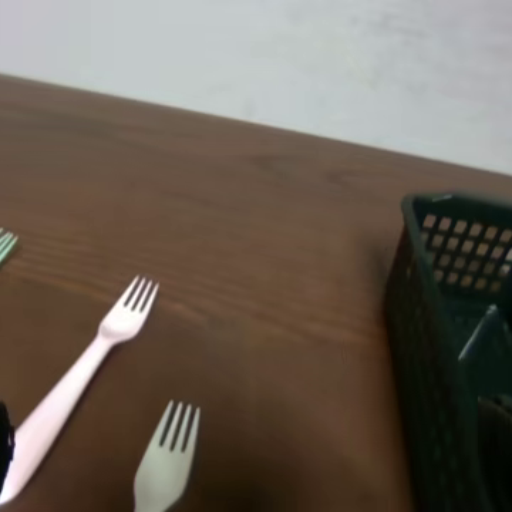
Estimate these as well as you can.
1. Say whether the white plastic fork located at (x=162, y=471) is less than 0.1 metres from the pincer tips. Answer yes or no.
No
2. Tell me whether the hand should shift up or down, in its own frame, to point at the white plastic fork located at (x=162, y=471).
down
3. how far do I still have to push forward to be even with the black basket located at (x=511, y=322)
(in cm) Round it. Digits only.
23
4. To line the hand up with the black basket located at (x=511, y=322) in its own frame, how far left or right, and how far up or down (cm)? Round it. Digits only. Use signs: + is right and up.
[20, -13]
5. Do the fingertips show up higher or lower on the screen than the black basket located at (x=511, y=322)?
Lower
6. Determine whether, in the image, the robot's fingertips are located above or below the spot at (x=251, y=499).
Above
